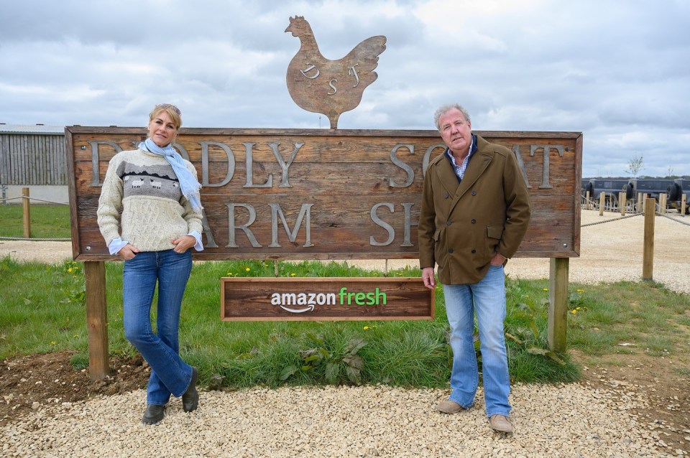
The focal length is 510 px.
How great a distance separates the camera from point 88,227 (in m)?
3.78

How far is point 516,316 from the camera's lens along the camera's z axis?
4.59m

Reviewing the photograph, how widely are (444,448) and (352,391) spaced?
0.91 m

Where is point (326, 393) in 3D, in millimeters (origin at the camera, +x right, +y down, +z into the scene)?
(-133, 1188, 3658)

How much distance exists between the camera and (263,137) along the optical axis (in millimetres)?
3879

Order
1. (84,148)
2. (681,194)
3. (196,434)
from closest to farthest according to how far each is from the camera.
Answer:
1. (196,434)
2. (84,148)
3. (681,194)

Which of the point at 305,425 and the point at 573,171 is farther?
the point at 573,171

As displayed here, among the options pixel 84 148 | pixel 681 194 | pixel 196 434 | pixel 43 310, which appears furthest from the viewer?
pixel 681 194

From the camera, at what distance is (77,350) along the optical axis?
4496 mm

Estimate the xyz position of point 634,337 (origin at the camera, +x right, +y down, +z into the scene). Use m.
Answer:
(2.84, 1.07, 4.97)

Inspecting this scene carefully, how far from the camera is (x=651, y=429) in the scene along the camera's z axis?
10.6 feet

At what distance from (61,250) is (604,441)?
32.7 feet

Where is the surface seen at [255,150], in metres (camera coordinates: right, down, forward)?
(-0.69, -0.60, 3.88)

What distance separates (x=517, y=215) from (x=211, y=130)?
2.30 metres

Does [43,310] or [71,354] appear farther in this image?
[43,310]

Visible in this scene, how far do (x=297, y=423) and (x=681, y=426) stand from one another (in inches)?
98.5

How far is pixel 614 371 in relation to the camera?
4.19 m

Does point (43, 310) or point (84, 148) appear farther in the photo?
point (43, 310)

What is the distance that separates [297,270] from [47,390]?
3195mm

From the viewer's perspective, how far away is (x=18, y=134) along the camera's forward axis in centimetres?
2200

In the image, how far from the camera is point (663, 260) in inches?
370

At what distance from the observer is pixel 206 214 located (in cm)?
386

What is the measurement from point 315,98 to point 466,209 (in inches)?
61.5
